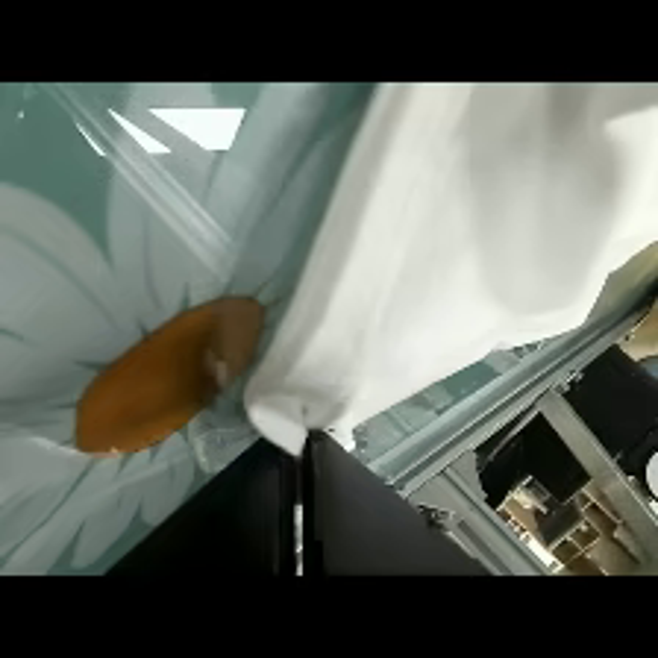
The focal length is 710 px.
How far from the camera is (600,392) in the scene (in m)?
0.60

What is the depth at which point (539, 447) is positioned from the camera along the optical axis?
63.4cm
